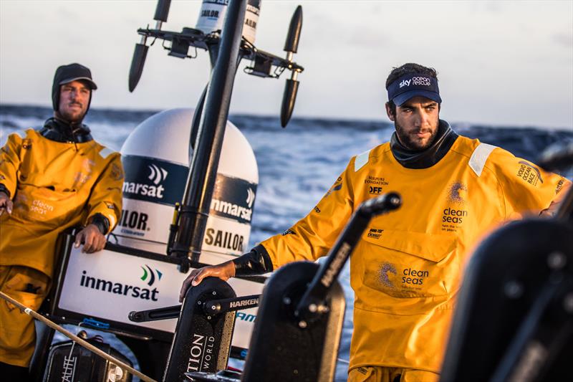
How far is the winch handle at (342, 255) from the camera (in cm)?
211.7
